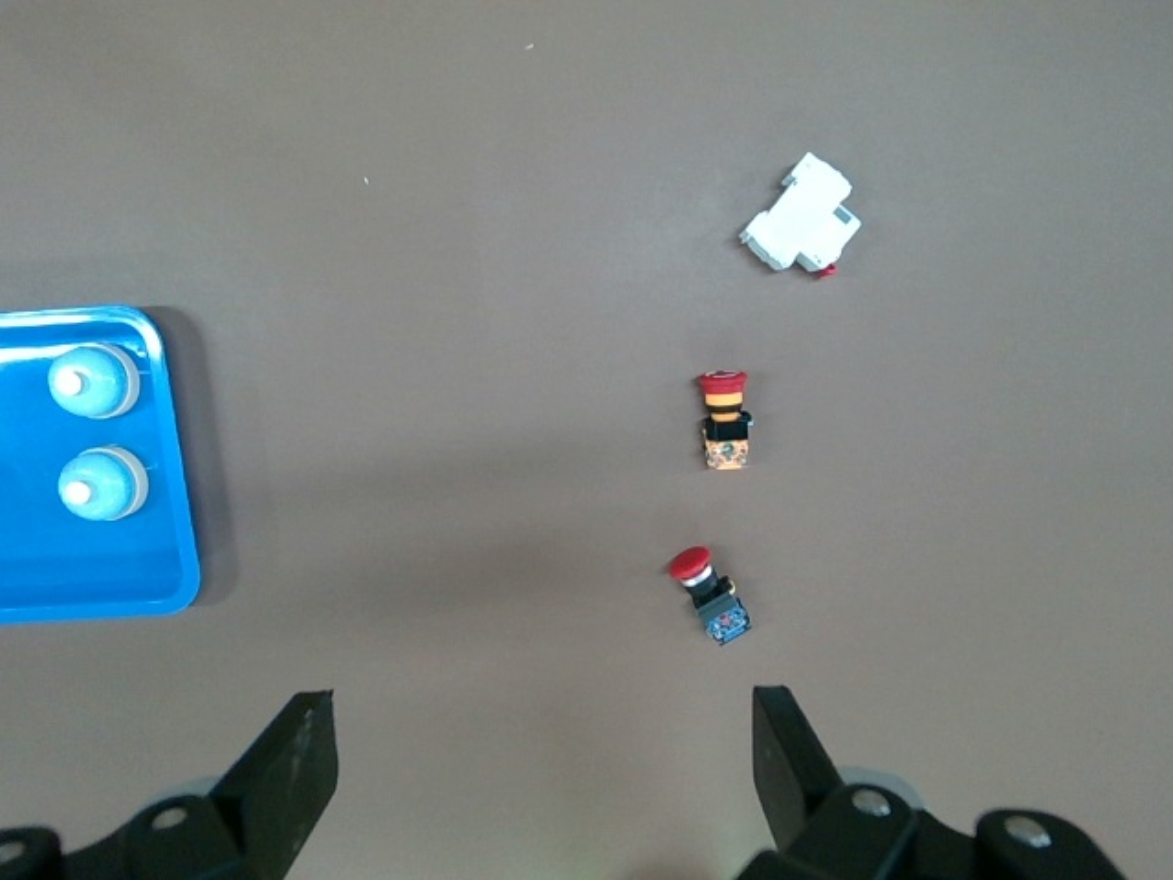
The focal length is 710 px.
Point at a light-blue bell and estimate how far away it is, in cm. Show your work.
Position in the image: (96, 374)
Edges: (93, 343), (93, 417)
Span in pixels = 417 - 343 = 74 px
True span: about 6.0 cm
Distance from the camera = focal length * true span / span in pixels = 710 * 6.0 / 74 = 57.6 cm
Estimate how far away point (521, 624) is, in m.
0.629
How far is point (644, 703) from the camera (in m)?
0.637
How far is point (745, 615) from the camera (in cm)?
59.0
